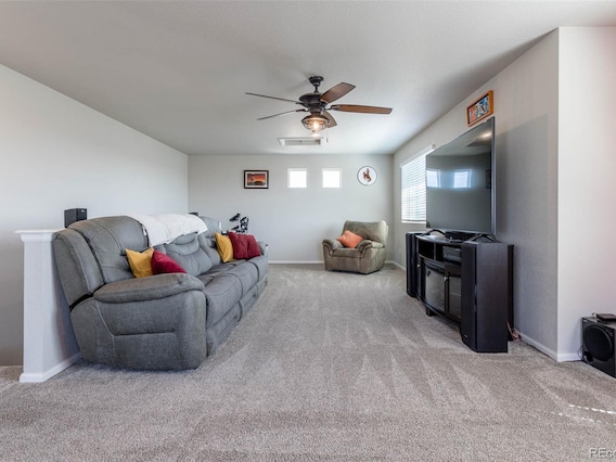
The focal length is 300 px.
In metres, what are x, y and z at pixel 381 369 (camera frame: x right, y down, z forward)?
(0.50, 0.95, 2.05)

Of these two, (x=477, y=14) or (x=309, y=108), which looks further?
(x=309, y=108)

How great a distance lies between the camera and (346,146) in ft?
19.8

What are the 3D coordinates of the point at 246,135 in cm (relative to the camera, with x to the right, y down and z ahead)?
(-105, -164, 515)

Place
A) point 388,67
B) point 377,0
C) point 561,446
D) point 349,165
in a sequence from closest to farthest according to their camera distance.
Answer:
point 561,446, point 377,0, point 388,67, point 349,165

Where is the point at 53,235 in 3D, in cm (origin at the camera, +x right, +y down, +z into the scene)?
(-170, 3, 203)

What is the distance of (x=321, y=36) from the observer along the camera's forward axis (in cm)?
233

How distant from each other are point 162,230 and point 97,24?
1.68 m

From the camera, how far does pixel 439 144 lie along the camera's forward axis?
4.30m

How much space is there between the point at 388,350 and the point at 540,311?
48.6 inches

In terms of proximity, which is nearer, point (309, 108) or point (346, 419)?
point (346, 419)

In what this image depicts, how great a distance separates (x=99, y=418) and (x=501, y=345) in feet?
8.81

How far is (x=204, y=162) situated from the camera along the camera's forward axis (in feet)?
22.6

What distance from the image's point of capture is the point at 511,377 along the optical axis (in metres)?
1.92

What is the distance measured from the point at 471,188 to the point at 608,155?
0.93 m

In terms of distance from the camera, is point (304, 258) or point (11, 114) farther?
point (304, 258)

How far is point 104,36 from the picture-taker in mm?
2364

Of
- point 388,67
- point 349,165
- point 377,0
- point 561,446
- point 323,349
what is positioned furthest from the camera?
point 349,165

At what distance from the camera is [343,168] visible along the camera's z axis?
22.3ft

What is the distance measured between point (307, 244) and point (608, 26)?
18.2ft

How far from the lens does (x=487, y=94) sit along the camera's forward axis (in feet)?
9.96

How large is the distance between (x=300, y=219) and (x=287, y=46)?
4606mm

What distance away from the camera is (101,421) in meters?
1.56
